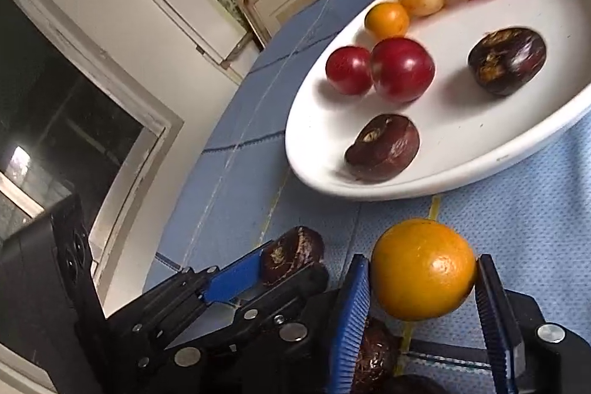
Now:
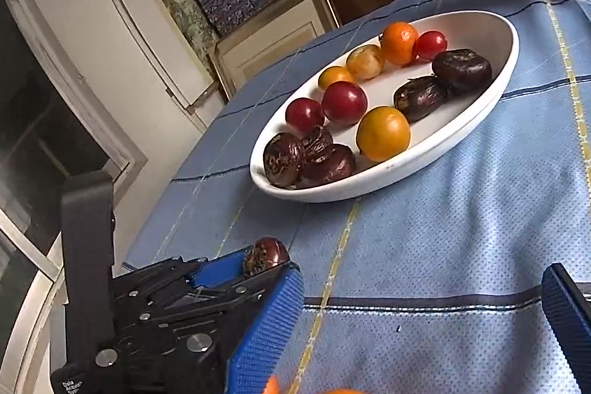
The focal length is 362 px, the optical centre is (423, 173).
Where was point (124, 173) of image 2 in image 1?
[161, 140]
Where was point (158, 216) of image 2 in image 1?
[191, 196]
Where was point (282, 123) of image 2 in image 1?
[323, 79]
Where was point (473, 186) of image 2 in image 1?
out of view
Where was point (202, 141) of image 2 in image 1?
[234, 101]
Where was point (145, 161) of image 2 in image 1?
[182, 124]
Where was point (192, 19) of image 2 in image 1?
out of view
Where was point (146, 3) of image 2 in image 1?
out of view
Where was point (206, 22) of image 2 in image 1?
out of view
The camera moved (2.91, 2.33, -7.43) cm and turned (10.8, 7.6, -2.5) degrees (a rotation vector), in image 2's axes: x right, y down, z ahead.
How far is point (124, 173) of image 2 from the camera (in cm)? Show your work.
Same point in image 1: (161, 140)
Lens distortion: too large to triangulate
Depth by eye ≈ 104.0 cm
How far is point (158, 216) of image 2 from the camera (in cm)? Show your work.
Same point in image 1: (191, 196)
Lens distortion: too large to triangulate
Depth by eye ≈ 42.9 cm
